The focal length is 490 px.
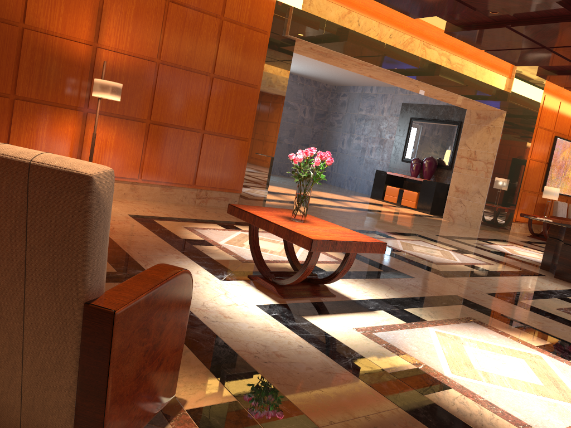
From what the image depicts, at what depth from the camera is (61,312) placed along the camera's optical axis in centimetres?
143

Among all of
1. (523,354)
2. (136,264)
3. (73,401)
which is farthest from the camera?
(136,264)

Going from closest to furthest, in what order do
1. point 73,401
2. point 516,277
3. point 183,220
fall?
point 73,401 < point 183,220 < point 516,277

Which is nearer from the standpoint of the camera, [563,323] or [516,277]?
[563,323]

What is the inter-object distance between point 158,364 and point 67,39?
17.1 feet

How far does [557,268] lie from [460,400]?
5.07 metres

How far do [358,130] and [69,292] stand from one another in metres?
15.5

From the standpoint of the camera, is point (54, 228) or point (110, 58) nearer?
point (54, 228)

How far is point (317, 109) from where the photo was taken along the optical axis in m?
17.5

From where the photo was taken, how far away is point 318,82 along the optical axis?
17.3 meters

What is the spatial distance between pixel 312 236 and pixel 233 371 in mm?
1211

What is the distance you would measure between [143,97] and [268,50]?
208cm

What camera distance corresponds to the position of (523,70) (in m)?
11.2

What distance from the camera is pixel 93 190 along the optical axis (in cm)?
134

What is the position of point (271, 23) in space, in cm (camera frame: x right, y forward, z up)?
(-21, 735, 255)

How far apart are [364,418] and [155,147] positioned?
206 inches

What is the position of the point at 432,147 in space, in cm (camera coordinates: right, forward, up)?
(413, 1390, 132)

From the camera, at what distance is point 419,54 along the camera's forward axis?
30.6 ft

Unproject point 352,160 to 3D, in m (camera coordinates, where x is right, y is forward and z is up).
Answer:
(2.23, 16.55, 1.12)

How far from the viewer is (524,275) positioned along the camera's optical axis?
6.55m

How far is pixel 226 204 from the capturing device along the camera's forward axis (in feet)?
24.7

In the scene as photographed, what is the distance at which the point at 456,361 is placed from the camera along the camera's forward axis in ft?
9.96

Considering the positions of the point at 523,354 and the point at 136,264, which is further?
the point at 136,264
